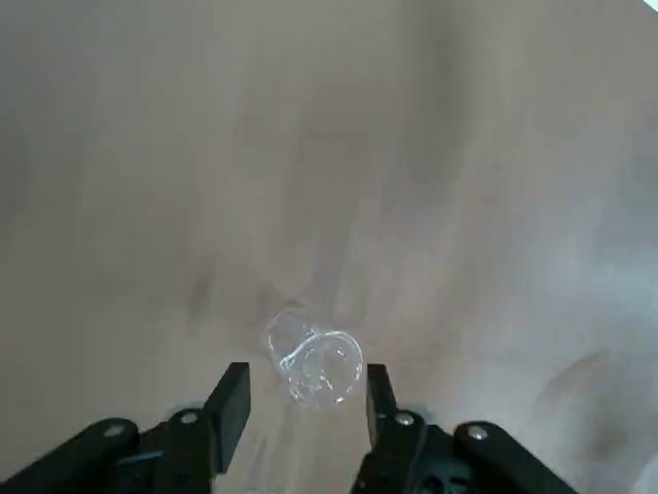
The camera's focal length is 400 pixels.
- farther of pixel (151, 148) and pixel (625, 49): Pixel (625, 49).
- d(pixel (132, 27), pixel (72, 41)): 3.0 centimeters.
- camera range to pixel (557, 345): 41.6 centimeters.
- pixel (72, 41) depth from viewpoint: 20.4 centimeters.
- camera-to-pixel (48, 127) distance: 20.6 centimeters.
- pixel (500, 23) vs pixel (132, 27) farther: Pixel (500, 23).
